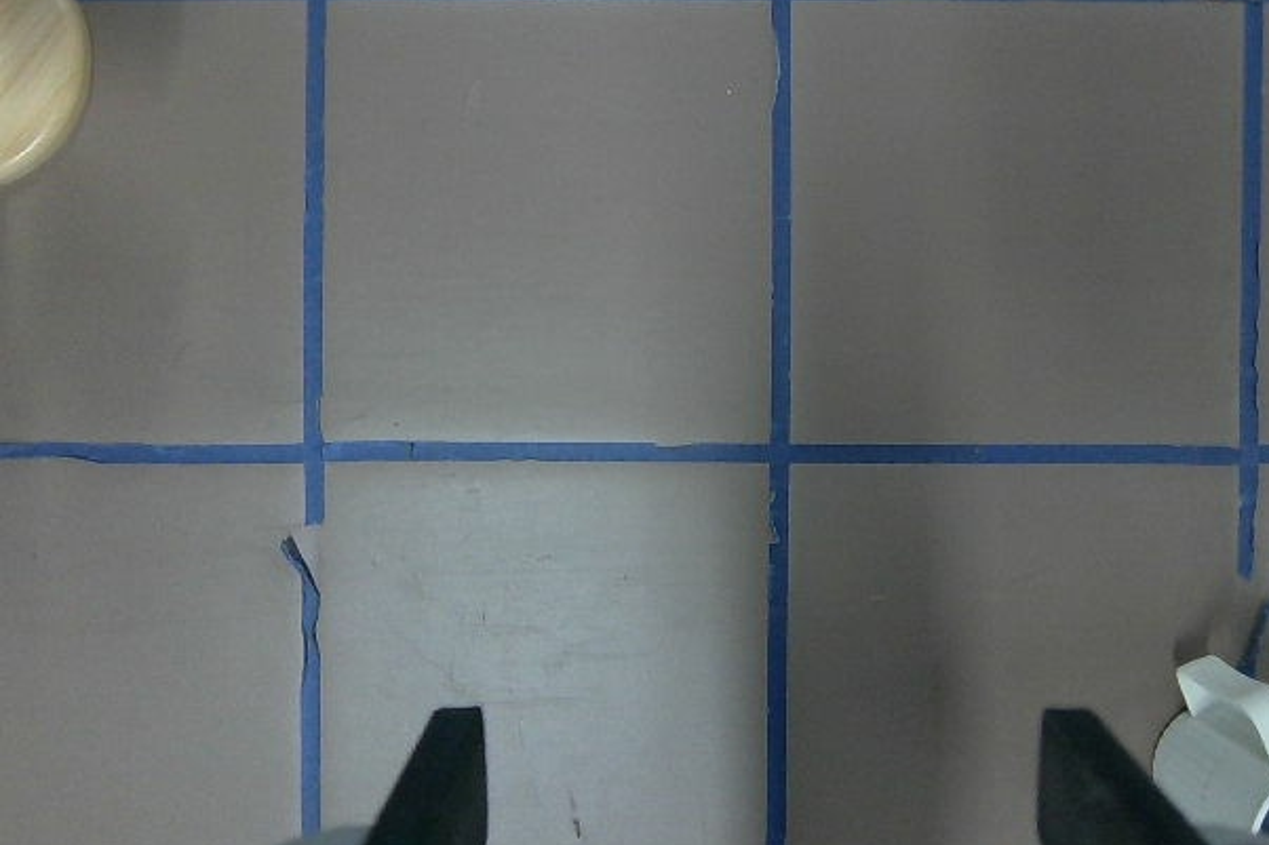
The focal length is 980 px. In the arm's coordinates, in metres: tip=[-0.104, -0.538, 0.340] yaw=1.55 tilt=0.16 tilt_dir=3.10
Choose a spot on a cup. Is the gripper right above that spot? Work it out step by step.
Cup: pixel (1238, 763)
Going straight down, the gripper lands at: (710, 530)
Error right in the image ≈ 0.230 m
Error up in the image ≈ -0.102 m
Image right, in the arm's axes = (cos(yaw), sin(yaw)) = (cos(1.55), sin(1.55)) = (0.021, 1.000)
Image up, in the arm's axes = (-sin(yaw), cos(yaw)) = (-1.000, 0.021)
Move = error right × image right + error up × image up = 0.230 × (0.021, 1.000) + (-0.102) × (-1.000, 0.021) = (0.107, 0.228) m
New position = tip + move = (-0.104, -0.538) + (0.107, 0.228) = (0.003, -0.310) m
Length of the move = √(0.107² + 0.228²) = 0.252 m
Lined up (within 0.02 m)? 0.252 ≥ 0.02, so no
